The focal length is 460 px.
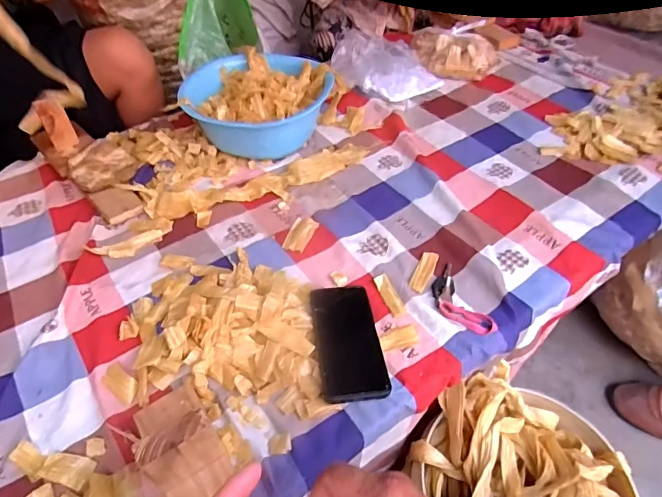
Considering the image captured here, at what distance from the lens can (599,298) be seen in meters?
0.881

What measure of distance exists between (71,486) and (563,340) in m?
0.886

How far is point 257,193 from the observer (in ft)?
2.549

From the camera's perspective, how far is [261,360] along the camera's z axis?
0.555 m

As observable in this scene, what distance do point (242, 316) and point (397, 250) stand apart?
24.3 cm

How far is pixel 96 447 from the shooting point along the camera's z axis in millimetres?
494

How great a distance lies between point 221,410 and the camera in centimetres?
51.9

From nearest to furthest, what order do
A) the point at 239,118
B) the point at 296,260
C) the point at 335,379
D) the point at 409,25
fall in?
the point at 335,379 < the point at 296,260 < the point at 239,118 < the point at 409,25

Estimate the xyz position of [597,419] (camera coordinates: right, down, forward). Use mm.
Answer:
(477, 306, 833)

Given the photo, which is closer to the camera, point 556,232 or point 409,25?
point 556,232

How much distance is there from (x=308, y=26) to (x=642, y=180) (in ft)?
3.734

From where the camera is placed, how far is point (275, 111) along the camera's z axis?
80.0 centimetres

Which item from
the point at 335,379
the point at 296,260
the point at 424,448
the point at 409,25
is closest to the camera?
the point at 335,379

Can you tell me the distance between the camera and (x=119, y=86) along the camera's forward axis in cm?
105.7

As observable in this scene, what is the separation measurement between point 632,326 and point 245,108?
78.2cm

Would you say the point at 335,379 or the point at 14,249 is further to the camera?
the point at 14,249

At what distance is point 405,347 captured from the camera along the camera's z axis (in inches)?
22.47

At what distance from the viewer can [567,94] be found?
929 mm

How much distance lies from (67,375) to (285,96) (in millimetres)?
560

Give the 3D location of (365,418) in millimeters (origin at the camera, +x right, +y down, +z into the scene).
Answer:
(38, 187, 510)

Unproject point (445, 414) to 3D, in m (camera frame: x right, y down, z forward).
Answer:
(0.149, 0.216, 0.605)

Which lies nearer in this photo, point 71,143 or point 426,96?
point 71,143

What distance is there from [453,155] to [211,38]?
639mm
